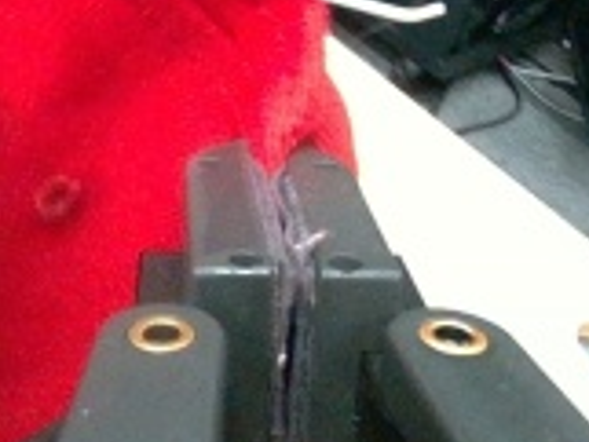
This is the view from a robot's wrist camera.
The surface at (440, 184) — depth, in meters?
0.619 m

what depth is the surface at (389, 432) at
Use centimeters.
8.0 cm

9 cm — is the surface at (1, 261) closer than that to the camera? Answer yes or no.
no

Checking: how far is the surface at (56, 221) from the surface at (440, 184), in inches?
20.2 in

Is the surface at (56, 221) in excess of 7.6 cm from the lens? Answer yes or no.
yes

